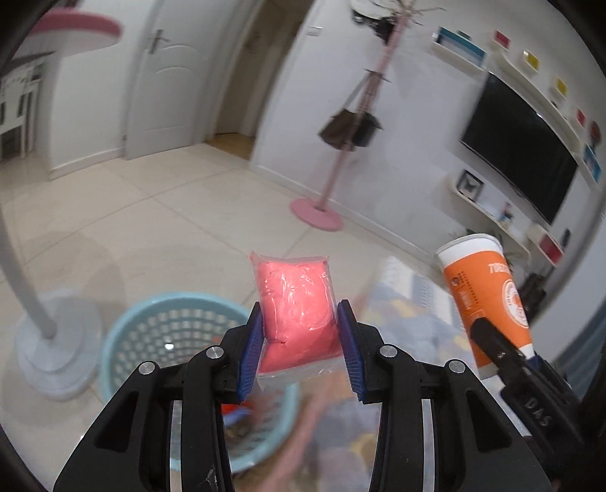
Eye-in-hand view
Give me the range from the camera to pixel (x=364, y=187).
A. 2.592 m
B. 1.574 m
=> B
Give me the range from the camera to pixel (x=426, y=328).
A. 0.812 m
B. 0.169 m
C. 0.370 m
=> C
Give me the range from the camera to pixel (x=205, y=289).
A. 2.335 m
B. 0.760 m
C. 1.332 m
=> B
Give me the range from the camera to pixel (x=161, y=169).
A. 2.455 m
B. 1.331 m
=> B
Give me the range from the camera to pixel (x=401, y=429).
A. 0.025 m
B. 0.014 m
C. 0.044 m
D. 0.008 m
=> C
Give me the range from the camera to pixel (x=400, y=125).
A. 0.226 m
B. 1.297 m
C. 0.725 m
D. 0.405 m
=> B
